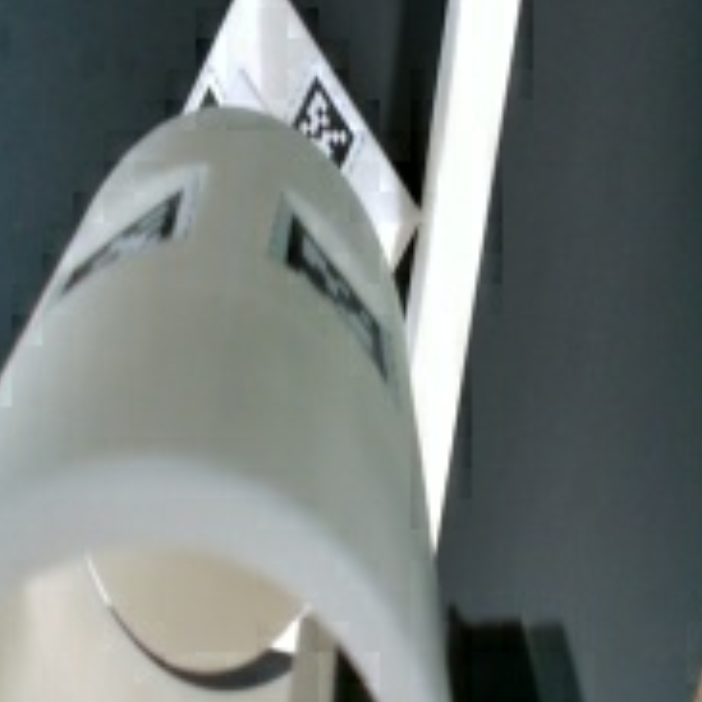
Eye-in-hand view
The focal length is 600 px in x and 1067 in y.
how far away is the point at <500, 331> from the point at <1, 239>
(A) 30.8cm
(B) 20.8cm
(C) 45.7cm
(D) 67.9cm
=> B
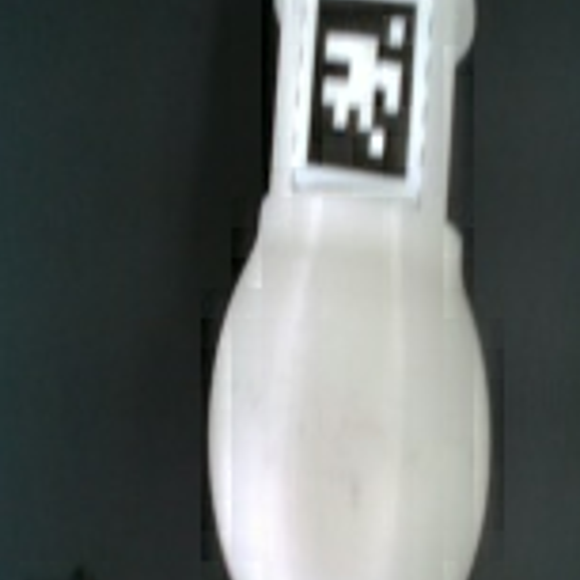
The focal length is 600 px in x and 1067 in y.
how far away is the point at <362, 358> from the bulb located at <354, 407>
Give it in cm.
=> 0.5cm
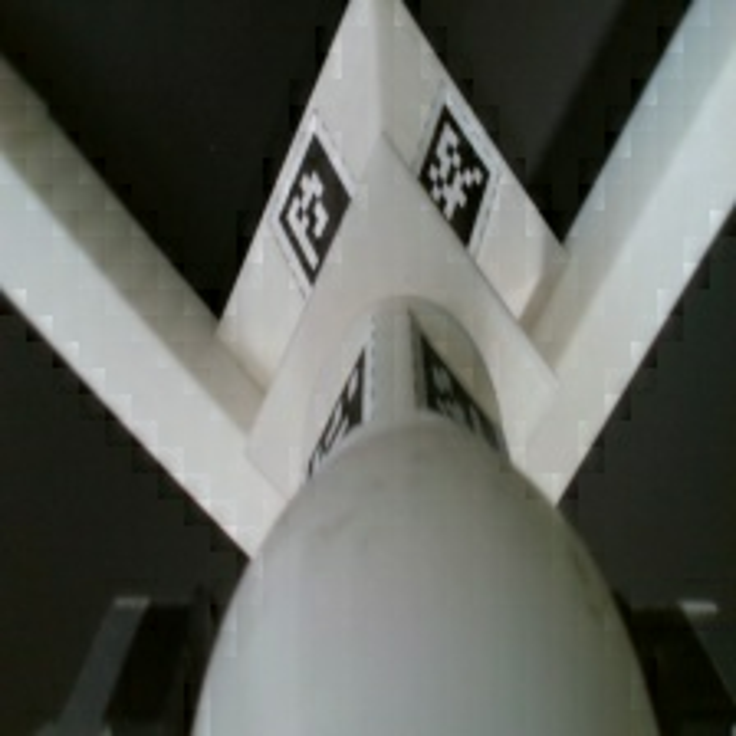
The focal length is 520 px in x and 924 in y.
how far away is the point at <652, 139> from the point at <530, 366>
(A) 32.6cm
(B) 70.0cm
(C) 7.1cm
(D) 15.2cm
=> C
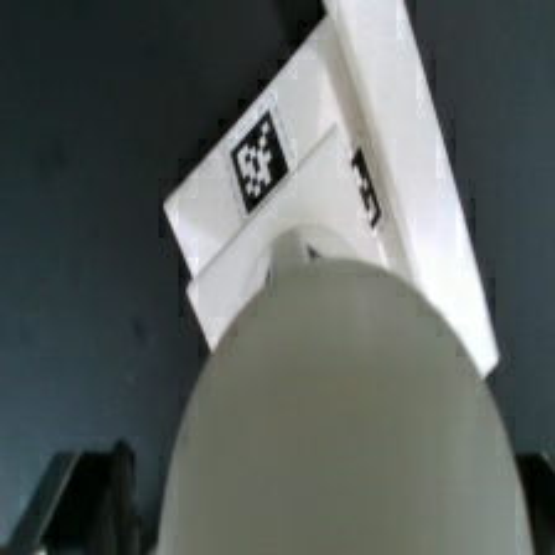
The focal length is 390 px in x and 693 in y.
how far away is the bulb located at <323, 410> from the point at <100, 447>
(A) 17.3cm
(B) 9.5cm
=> A
